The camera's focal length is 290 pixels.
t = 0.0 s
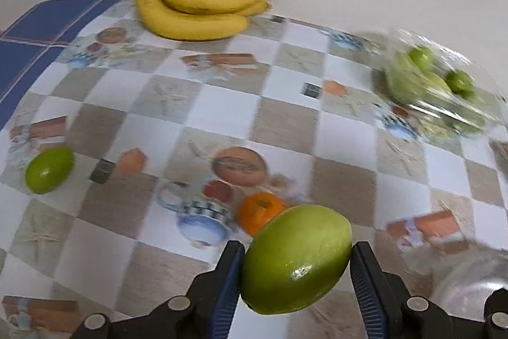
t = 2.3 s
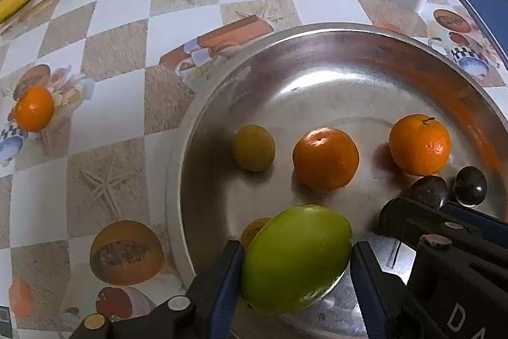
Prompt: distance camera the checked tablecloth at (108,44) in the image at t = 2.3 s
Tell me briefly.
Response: About 20.5 cm.

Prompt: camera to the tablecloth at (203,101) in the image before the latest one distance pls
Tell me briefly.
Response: 29.9 cm.

